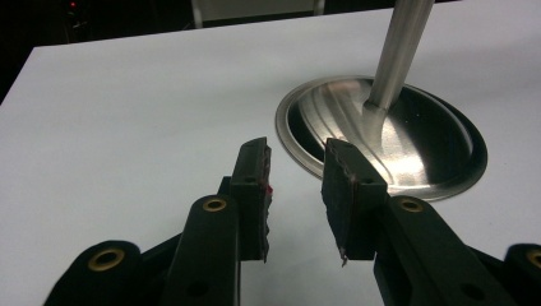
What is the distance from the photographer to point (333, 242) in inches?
5.38

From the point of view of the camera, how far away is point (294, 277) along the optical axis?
124 mm

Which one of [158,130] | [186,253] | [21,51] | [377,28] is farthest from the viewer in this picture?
[21,51]

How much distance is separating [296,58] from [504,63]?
222 millimetres

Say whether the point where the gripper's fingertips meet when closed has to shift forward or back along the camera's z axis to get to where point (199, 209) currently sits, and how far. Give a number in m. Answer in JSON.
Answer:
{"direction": "back", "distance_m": 0.041}

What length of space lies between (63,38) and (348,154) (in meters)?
1.416

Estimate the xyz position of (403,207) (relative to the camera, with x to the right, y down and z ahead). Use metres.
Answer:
(0.034, 0.014, 0.071)

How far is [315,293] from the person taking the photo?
0.119 m

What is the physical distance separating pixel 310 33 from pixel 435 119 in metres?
0.204

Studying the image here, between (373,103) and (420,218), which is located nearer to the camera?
(420,218)

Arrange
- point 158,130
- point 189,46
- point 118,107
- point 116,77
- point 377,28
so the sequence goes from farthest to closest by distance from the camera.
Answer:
point 377,28
point 189,46
point 116,77
point 118,107
point 158,130

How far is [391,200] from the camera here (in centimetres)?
7.3

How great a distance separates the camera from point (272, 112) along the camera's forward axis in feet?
0.720

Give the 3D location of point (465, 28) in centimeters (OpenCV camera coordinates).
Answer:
(26.5, -17.0, 37.4)

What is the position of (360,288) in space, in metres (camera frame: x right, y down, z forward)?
(0.039, 0.059, 0.120)

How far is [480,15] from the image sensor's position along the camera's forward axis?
417mm

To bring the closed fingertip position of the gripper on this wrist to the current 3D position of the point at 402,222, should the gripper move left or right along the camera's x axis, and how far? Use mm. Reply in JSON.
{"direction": "right", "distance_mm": 21}

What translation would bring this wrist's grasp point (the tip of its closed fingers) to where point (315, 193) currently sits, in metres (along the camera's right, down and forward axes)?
(0.016, 0.021, 0.049)

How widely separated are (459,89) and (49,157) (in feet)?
1.081

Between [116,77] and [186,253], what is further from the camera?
[116,77]

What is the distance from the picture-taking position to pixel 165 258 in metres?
0.066

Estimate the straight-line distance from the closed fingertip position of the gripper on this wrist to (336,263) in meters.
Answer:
0.056

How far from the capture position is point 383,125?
0.650 feet

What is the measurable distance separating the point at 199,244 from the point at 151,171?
0.127 metres

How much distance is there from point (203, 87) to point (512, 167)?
237mm

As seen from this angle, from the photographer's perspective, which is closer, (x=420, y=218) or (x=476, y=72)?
(x=420, y=218)

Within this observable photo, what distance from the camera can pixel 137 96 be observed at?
0.236 meters
